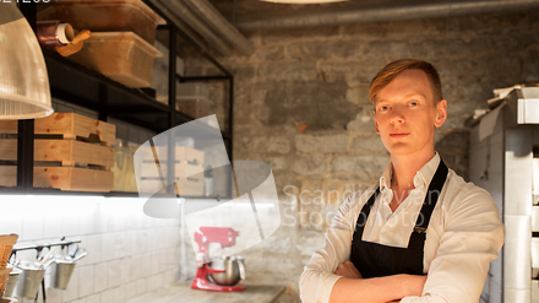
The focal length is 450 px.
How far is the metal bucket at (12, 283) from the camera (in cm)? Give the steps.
Opposite edges: (16, 267), (6, 296)
Real size ≈ 11.9 cm
Size in the image = √((16 − 6)² + (296 − 267)²) = 31 px
Distance = focal length × real size / size in the image = 450 × 11.9 / 31 = 172.7 cm
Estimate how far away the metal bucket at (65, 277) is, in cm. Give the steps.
Opposite edges: (64, 262), (64, 289)
Real size ≈ 12.6 cm
Size in the image = 289 − 262 = 27 px
Distance = focal length × real size / size in the image = 450 × 12.6 / 27 = 210.0 cm
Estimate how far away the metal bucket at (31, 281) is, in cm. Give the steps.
Opposite edges: (31, 268), (31, 299)
Real size ≈ 12.6 cm
Size in the image = 299 − 268 = 31 px
Distance = focal length × real size / size in the image = 450 × 12.6 / 31 = 182.9 cm
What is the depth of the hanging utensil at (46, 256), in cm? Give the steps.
Opposite edges: (55, 247), (38, 268)
Real size ≈ 11.3 cm
Size in the image = √((55 − 38)² + (268 − 247)²) = 27 px
Distance = focal length × real size / size in the image = 450 × 11.3 / 27 = 188.3 cm
